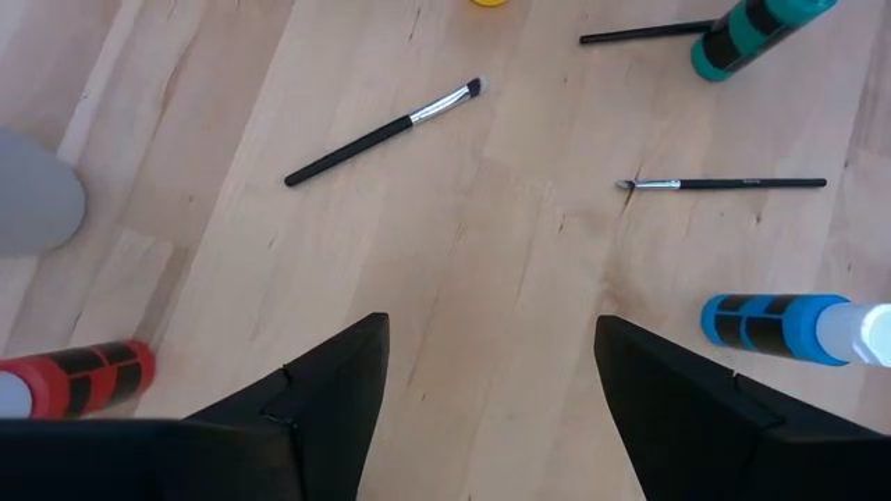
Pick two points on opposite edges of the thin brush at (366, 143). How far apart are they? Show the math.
True span ≈ 13.6 cm
Opposite edges: (285, 185), (485, 82)
Apparent span = √((485 − 285)² + (185 − 82)²) = 225 px
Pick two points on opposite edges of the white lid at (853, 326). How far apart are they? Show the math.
True span ≈ 2.5 cm
Opposite edges: (853, 304), (853, 361)
Apparent span = 361 − 304 = 57 px
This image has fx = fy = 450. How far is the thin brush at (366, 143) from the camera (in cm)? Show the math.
Depth = focal length × true span / apparent span = 450 × 13.6 / 225 = 27.2 cm
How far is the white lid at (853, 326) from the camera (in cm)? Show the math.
Depth = focal length × true span / apparent span = 450 × 2.5 / 57 = 19.7 cm
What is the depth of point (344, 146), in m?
0.269
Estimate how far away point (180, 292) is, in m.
0.258
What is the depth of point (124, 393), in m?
0.229
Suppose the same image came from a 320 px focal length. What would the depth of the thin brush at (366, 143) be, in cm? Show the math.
Depth = focal length × true span / apparent span = 320 × 13.6 / 225 = 19.3 cm
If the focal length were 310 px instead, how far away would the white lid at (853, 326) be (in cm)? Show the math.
Depth = focal length × true span / apparent span = 310 × 2.5 / 57 = 13.6 cm
